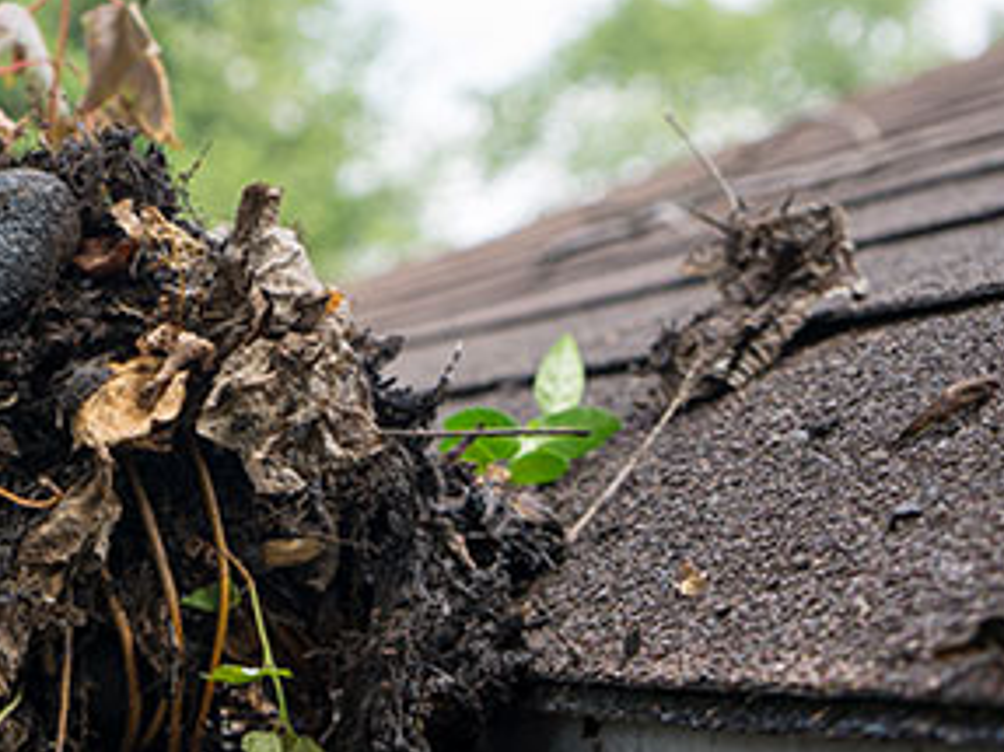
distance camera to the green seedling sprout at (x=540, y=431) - 45.9 cm
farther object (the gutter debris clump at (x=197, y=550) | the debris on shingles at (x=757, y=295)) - The debris on shingles
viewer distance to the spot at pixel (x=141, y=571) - 42.8 cm
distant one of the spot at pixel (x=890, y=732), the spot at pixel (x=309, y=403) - The spot at pixel (x=309, y=403)
